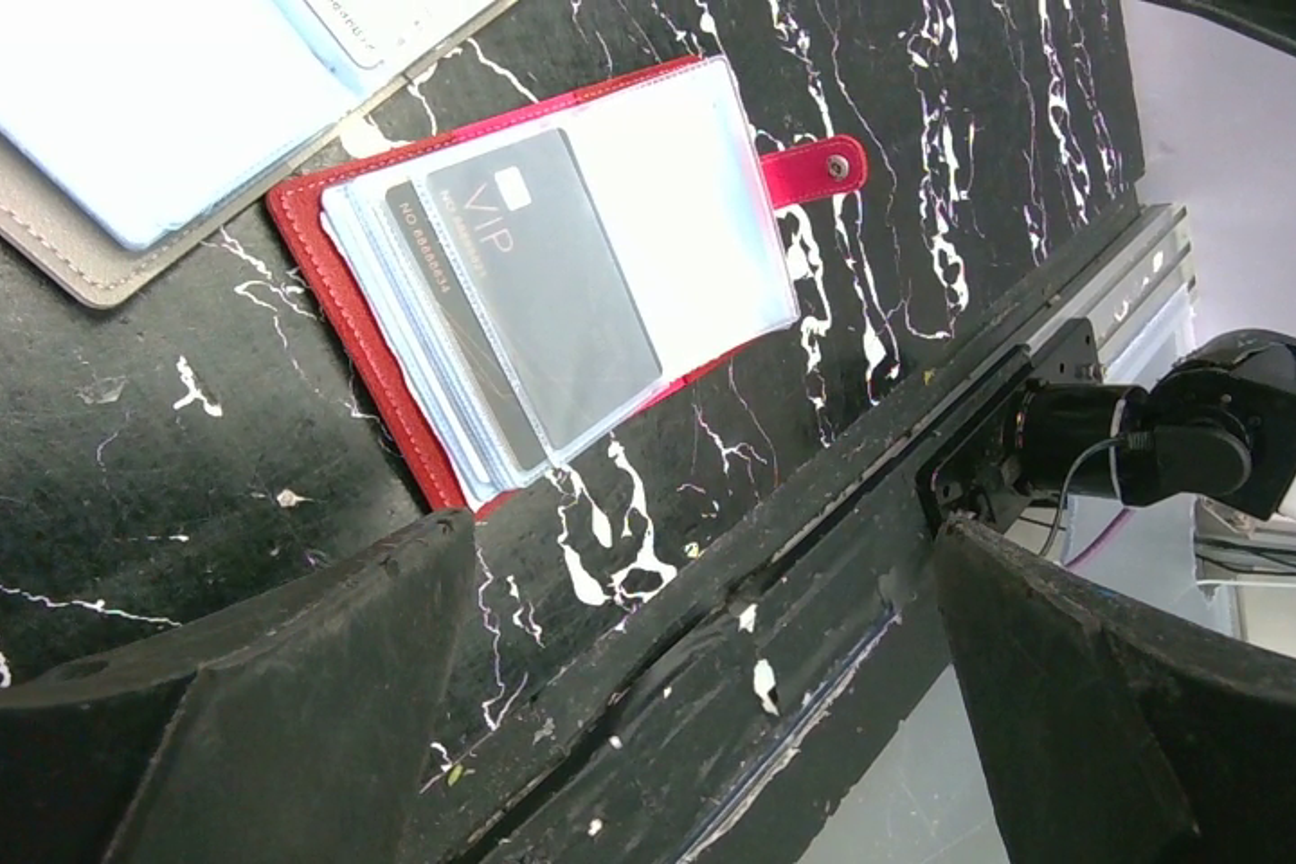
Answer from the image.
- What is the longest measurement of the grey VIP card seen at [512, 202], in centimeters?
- Roughly 8.5 centimeters at its longest.
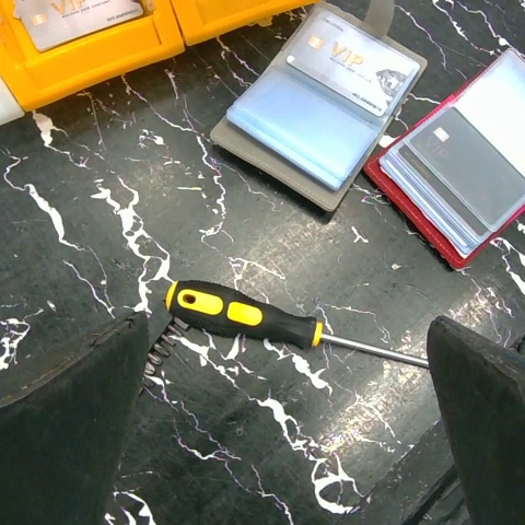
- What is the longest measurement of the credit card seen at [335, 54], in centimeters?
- Roughly 9.4 centimeters at its longest.
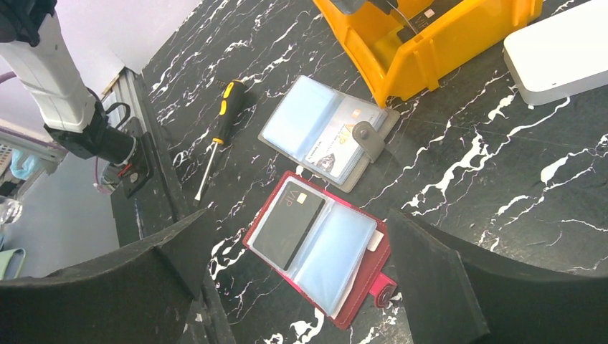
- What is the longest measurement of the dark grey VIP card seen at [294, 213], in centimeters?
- Roughly 8.5 centimeters at its longest.
